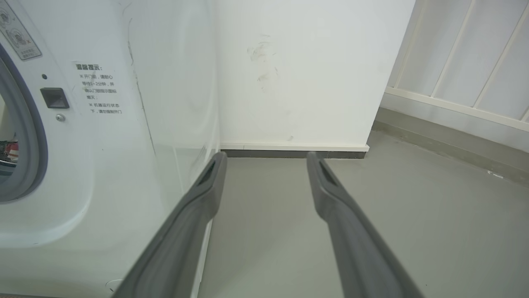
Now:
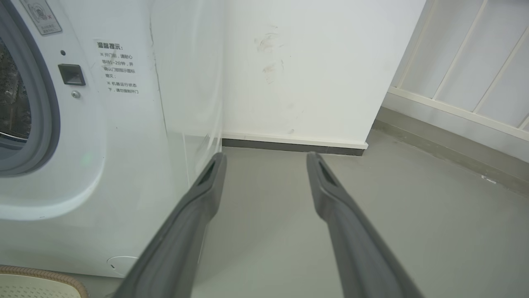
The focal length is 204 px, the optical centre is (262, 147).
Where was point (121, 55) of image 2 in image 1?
[101, 76]
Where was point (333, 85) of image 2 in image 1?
[329, 89]
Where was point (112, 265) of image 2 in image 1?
[111, 289]
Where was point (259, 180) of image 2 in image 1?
[260, 190]
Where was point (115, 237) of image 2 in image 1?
[111, 260]
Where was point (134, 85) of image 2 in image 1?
[117, 105]
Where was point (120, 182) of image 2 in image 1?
[111, 204]
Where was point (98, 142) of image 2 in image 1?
[86, 165]
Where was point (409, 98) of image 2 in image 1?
[407, 97]
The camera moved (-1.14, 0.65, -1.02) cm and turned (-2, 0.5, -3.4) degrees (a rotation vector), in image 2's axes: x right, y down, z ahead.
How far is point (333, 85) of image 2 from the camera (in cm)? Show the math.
In image 1: (329, 89)
Lens distortion: small
With the camera's turn undone = (329, 89) rotated by (2, -0.5, 3.4) degrees = (331, 85)
Disparity in x = 331 − 333 = -2 px, too small to triangulate
Estimated depth ≈ 84.8 cm
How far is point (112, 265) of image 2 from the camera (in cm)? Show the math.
In image 1: (111, 289)
Lens distortion: too large to triangulate
Estimated depth ≈ 41.3 cm
